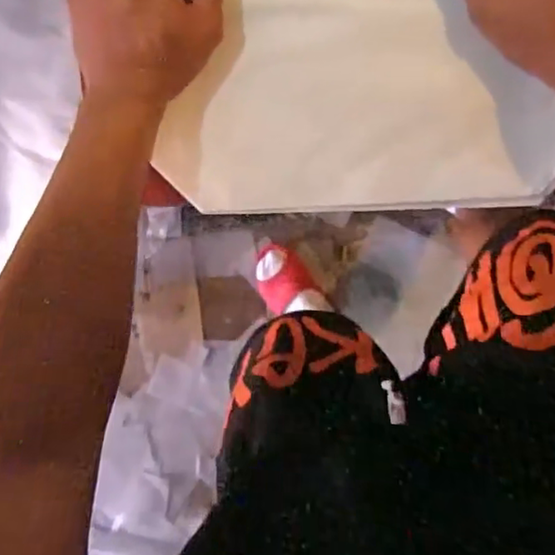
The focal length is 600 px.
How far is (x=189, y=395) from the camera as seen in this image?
1.515 m

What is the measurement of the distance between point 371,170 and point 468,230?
96.0 cm

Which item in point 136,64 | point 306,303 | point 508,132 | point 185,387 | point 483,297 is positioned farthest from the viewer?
point 185,387

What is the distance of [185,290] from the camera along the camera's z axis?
4.665ft

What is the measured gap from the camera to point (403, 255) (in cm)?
138.7

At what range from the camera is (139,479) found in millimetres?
1581

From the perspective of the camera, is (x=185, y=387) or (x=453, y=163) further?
(x=185, y=387)

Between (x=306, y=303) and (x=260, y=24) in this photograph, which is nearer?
(x=260, y=24)

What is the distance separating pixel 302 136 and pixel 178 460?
4.214ft

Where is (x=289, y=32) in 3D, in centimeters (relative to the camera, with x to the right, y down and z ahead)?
(1.0, -17.4, 40.7)

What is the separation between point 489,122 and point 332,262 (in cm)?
102.3

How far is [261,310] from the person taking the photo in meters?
1.414

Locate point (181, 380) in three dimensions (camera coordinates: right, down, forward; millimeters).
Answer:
(-235, 239, 1499)

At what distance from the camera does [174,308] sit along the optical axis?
143.6 cm

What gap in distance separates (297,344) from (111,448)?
873mm

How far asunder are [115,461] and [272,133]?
4.367ft

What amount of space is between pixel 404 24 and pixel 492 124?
0.286 feet

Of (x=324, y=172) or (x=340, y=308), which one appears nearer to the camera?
(x=324, y=172)

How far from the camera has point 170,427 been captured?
60.74 inches

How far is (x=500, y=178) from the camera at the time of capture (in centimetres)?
40.7

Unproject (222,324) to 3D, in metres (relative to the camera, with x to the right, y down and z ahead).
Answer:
(-0.133, 0.104, 1.447)

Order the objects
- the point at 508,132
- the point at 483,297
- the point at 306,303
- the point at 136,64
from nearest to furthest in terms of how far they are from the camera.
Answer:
the point at 136,64
the point at 508,132
the point at 483,297
the point at 306,303

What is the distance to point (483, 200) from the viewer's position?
414mm
